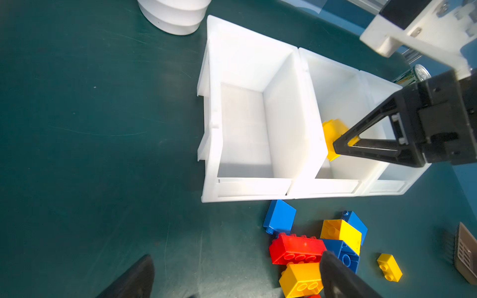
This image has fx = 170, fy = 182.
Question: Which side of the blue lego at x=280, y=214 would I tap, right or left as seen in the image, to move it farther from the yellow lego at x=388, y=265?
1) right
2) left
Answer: 1

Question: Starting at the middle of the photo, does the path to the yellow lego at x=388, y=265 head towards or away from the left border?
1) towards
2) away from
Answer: 2

